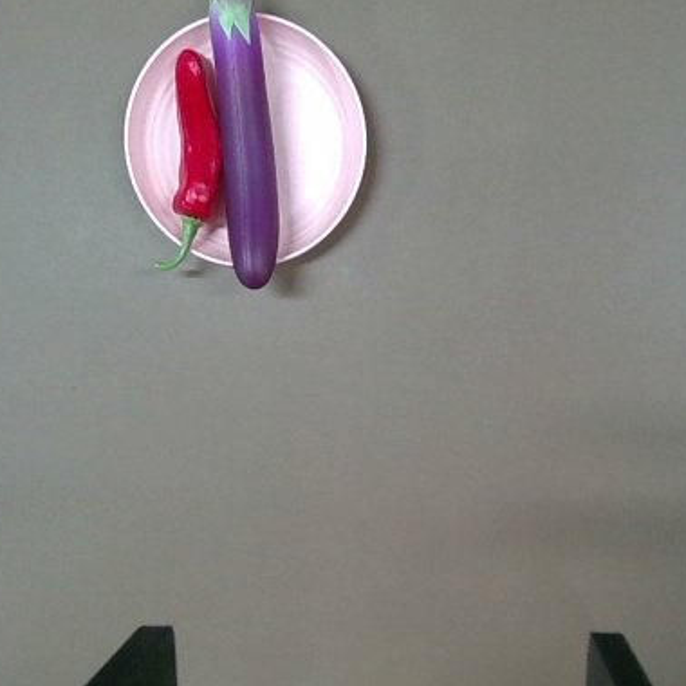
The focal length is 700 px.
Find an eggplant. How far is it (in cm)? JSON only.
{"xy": [237, 53], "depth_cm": 51.8}
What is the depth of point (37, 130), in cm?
58.9
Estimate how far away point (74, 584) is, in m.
0.647
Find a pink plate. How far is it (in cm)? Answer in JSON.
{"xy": [315, 101], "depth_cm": 57.2}
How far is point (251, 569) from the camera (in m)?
0.638
